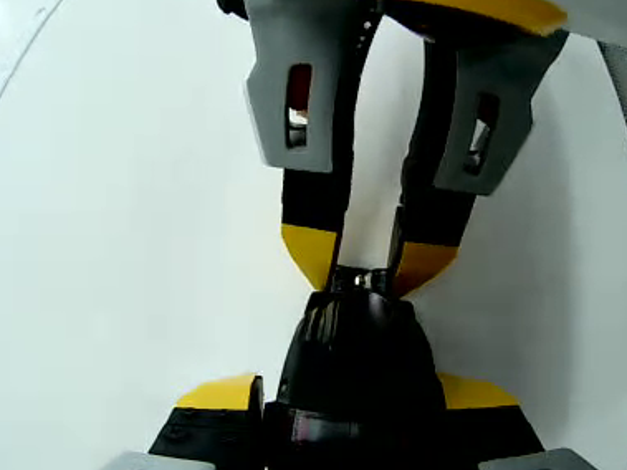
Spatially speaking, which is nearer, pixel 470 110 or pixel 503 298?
pixel 470 110

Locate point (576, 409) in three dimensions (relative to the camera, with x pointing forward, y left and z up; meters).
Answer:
(0.134, -0.138, -0.101)

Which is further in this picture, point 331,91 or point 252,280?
point 252,280

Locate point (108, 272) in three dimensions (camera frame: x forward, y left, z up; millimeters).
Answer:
(188, 126, -25)

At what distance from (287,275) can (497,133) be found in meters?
0.117

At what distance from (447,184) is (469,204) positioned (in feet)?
0.048

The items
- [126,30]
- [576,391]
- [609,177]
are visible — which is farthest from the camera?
[126,30]

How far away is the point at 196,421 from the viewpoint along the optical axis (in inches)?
3.07

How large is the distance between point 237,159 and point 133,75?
0.130m

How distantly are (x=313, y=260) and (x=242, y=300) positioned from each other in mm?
48

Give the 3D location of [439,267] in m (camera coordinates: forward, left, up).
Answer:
(0.139, -0.052, -0.014)

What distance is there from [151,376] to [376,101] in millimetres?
203

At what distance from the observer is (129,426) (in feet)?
0.535

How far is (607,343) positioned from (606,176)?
0.348 ft

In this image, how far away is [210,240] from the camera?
184 mm

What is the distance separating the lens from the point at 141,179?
0.200 meters

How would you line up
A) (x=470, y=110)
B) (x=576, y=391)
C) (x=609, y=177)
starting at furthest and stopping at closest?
(x=609, y=177), (x=576, y=391), (x=470, y=110)

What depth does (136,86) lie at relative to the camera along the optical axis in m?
0.223

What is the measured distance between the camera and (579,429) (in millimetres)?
131

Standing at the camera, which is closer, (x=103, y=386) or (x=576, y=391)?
(x=576, y=391)

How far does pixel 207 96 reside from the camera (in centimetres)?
20.9

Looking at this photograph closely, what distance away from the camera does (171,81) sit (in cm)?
21.8

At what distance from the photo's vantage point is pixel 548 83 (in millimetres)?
184
